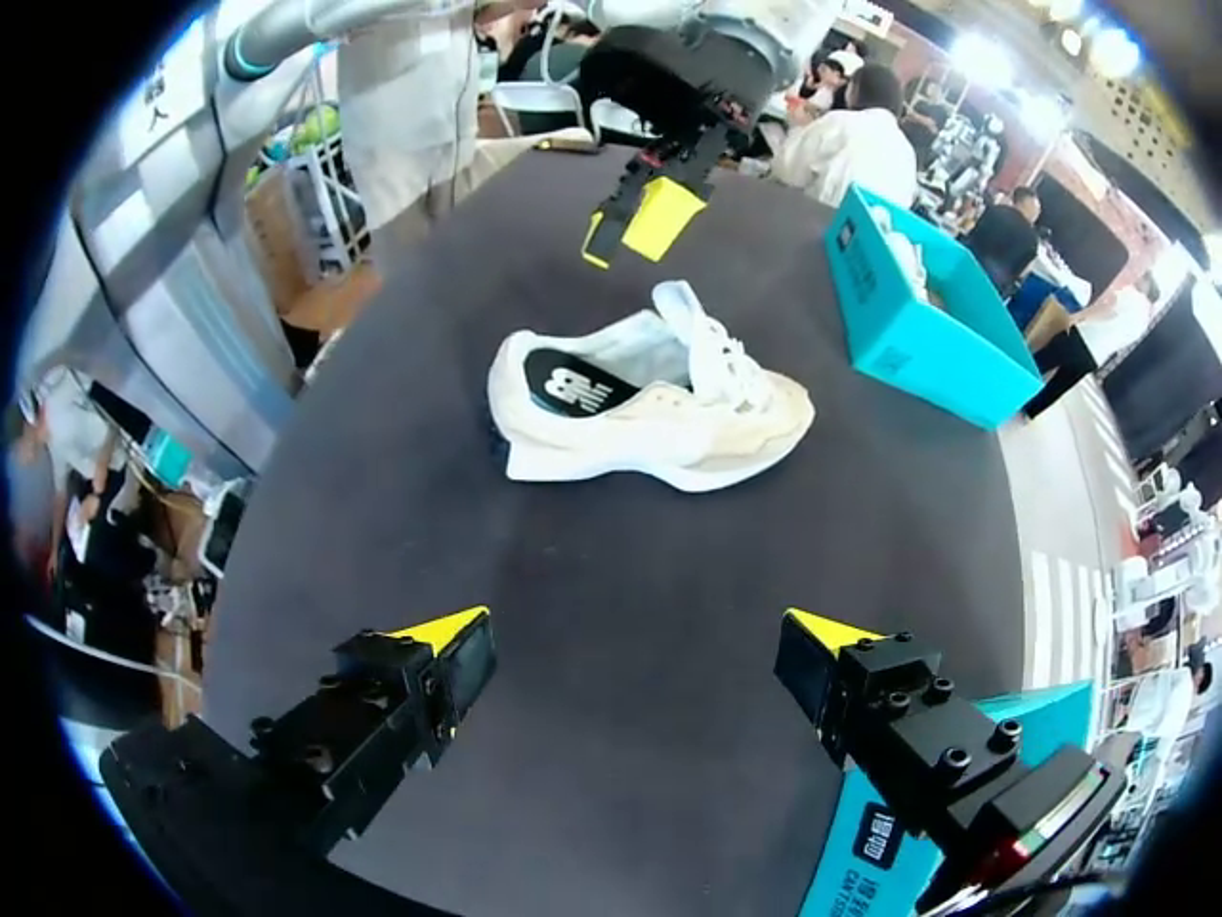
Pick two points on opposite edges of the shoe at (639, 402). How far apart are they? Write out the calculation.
Physical size ≈ 21.5 cm
Edges: (508, 448), (757, 363)
Size in pixels = √((757 - 508)² + (448 - 363)²) = 263 px
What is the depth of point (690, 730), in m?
0.265
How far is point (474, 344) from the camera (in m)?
0.397
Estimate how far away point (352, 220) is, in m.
1.345
